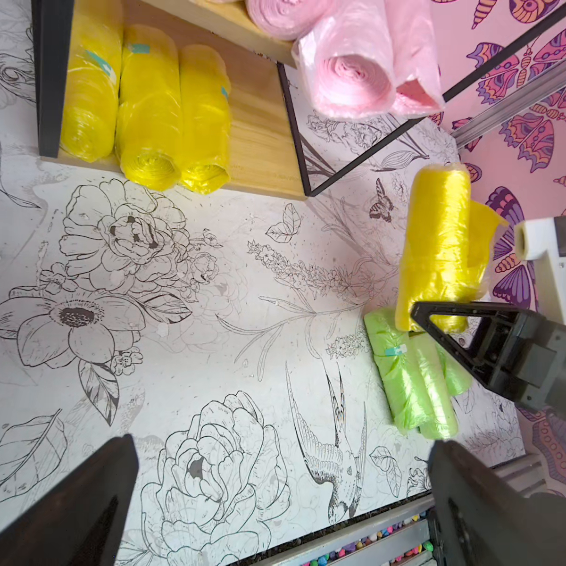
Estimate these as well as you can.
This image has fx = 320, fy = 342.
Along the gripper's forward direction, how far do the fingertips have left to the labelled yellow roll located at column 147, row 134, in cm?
22.1
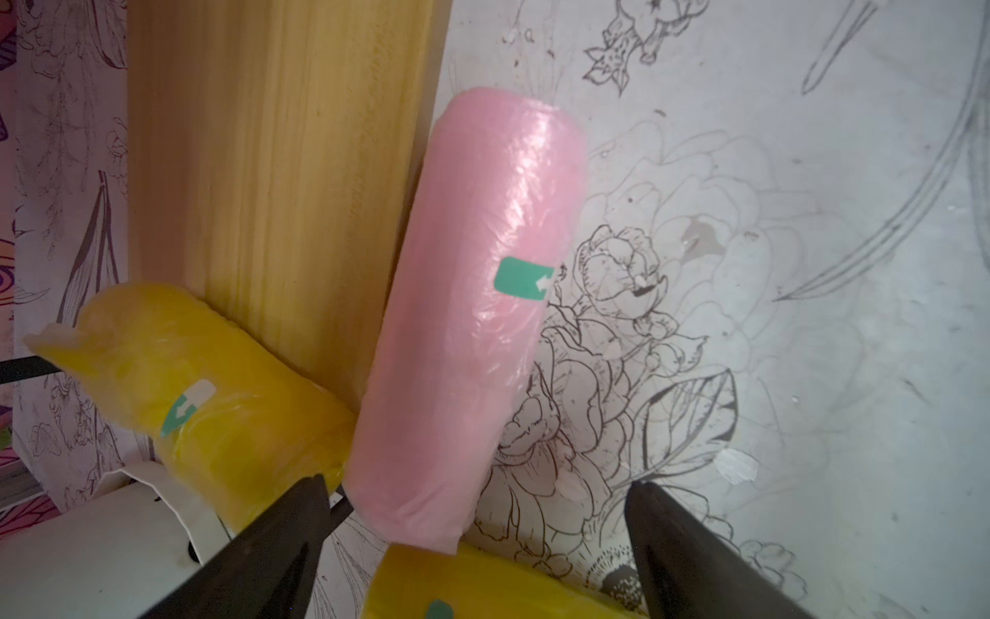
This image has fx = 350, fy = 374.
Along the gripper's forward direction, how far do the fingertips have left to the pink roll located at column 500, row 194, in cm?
3.5
